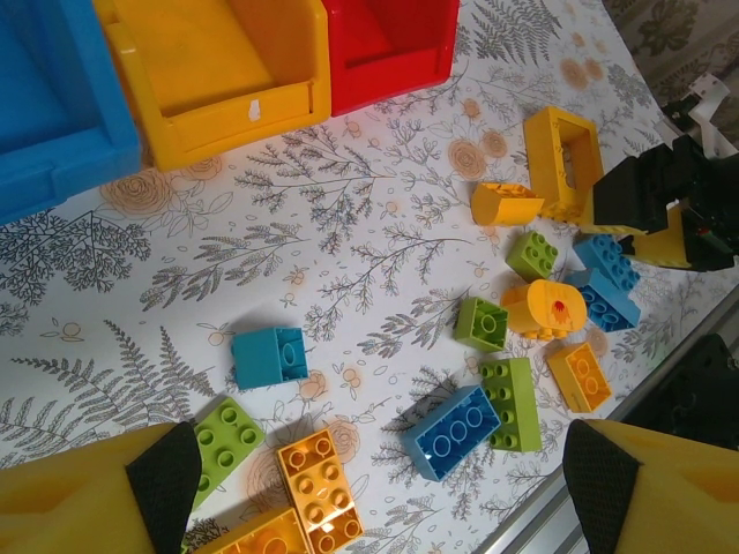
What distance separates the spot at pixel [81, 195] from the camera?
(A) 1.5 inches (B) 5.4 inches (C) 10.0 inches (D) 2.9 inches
C
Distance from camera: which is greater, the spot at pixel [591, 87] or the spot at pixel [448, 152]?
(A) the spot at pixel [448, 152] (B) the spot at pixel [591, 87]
B
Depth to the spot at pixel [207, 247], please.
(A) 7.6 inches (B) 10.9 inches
B
